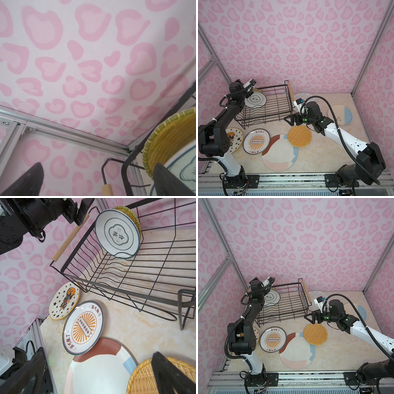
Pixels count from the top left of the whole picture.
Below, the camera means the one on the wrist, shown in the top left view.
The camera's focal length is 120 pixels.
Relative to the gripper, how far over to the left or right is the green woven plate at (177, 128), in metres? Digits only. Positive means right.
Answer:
0.131
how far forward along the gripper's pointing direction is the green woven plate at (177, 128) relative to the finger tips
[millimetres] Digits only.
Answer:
85
